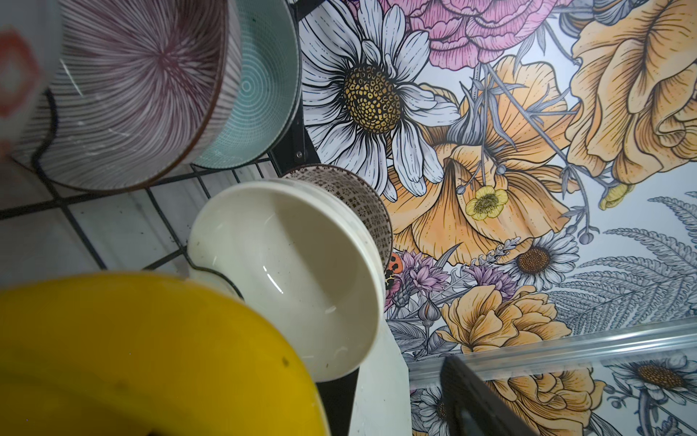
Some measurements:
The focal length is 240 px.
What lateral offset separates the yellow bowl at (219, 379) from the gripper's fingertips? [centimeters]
3.0 to the left

